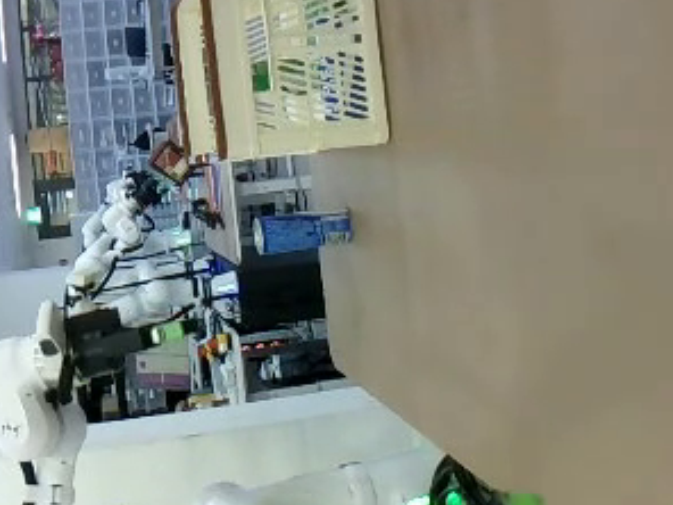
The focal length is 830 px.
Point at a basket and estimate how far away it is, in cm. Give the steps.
Position in the image: (289, 7)
Opposite edges: (208, 52), (375, 34)
Apparent size = √((375 − 208)² + (52 − 34)²) = 168 px
True size ≈ 18.4 cm
Depth = focal length × true size / apparent size = 830 × 18.4 / 168 = 90.9 cm
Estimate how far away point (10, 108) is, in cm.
596.4
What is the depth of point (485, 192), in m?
0.687
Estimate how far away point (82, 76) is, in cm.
574.0
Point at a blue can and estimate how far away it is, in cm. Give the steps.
Position in the image: (314, 228)
Opposite edges: (256, 236), (351, 226)
Apparent size = √((351 − 256)² + (236 − 226)²) = 96 px
True size ≈ 12.4 cm
Depth = focal length × true size / apparent size = 830 × 12.4 / 96 = 107.2 cm
